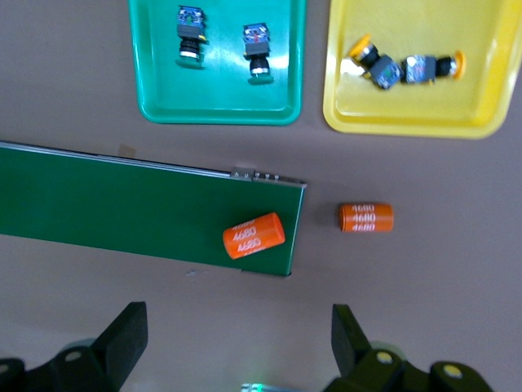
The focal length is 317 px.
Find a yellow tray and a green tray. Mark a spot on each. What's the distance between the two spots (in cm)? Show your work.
Yellow tray: at (408, 110), depth ≈ 48.7 cm
Green tray: at (221, 93), depth ≈ 49.8 cm
Gap in the image plane ≈ 29.3 cm
Depth gap = 49.8 − 48.7 = 1.1 cm
Straight-line distance = √(gap in the image plane² + depth gap²) = √(29.3² + 1.1²) = 29.3 cm
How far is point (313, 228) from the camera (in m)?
0.558
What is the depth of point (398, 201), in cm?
53.2
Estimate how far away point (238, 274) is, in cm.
59.6
